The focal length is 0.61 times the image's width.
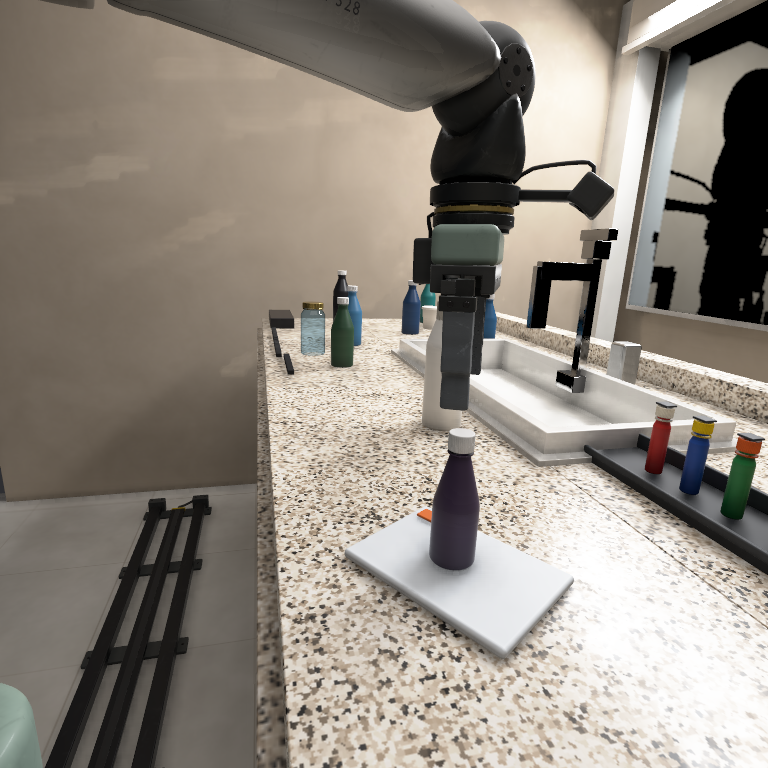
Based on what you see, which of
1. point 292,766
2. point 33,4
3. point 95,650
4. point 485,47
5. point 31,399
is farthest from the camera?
point 31,399

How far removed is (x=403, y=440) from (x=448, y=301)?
0.478m

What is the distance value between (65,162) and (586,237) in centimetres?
208.8

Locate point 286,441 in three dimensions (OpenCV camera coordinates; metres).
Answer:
(-0.154, 0.091, 0.766)

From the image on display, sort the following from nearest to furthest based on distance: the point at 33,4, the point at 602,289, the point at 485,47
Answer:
the point at 485,47, the point at 33,4, the point at 602,289

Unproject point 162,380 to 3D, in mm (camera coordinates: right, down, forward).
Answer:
(-1068, -17, 2335)

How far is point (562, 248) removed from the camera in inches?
105.00

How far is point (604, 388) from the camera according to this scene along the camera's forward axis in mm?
1089

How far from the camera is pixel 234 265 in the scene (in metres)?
2.279

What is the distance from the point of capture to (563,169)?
2550 millimetres

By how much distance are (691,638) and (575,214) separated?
8.625 ft

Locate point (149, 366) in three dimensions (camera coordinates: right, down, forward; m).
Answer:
(-1.116, -0.083, 2.304)

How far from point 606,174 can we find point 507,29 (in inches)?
103.04

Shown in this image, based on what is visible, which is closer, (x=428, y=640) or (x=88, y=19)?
(x=428, y=640)

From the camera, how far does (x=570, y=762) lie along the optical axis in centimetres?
29.3

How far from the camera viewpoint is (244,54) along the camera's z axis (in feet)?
6.791

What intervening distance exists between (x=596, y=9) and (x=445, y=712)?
307.6 centimetres

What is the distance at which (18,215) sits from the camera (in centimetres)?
202.3

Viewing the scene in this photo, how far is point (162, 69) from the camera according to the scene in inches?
79.26

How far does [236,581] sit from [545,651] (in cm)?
168.8

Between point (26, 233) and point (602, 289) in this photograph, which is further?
point (602, 289)

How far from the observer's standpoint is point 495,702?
0.330m
